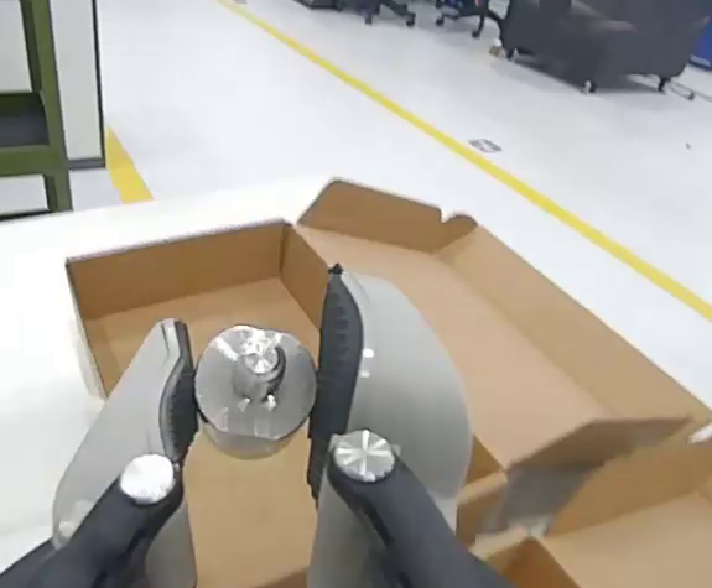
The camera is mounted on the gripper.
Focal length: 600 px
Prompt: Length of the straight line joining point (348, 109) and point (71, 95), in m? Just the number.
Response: 1.2

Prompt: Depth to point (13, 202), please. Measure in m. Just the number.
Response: 1.7

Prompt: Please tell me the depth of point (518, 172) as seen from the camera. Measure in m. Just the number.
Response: 2.4

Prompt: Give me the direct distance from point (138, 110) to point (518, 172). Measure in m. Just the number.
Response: 1.5

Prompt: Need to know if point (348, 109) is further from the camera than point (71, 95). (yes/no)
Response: yes

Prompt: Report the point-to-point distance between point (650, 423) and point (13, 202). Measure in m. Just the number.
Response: 1.9

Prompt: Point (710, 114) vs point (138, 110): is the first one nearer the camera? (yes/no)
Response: no

